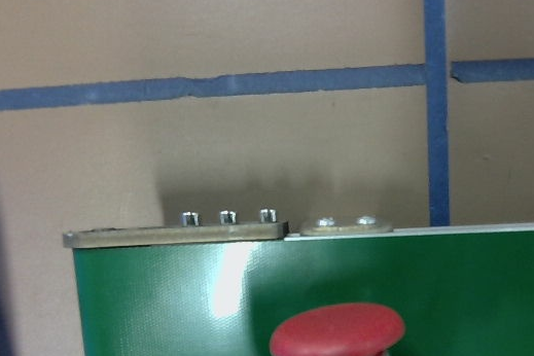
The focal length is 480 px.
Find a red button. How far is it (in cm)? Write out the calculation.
Pixel: (341, 333)
Opposite edges: (269, 344), (403, 328)
Span in the image = √((403 − 269)² + (344 − 328)²) = 135 px
Actual span ≈ 4.3 cm
Depth = focal length × actual span ÷ span in the image = 480 × 4.3 ÷ 135 = 15.3 cm
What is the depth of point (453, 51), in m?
0.229
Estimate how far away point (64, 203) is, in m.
0.240
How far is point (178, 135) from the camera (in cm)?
23.5
